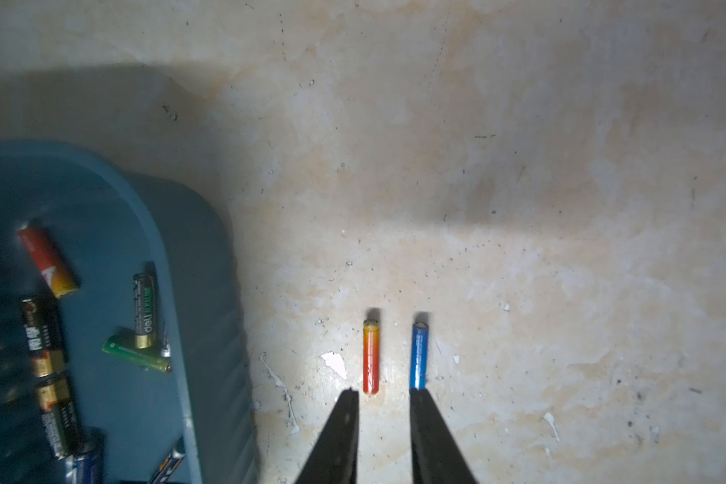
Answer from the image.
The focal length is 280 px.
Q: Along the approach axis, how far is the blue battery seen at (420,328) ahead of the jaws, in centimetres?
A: 6.8 centimetres
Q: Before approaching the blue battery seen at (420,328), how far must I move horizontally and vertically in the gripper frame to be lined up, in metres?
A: Right 0.029 metres, down 0.028 metres
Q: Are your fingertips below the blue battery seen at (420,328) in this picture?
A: Yes
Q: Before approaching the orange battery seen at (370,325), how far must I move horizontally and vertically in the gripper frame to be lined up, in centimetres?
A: Left 0.1 centimetres, down 2.8 centimetres
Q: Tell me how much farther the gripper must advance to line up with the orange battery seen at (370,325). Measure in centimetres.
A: 7.0 centimetres
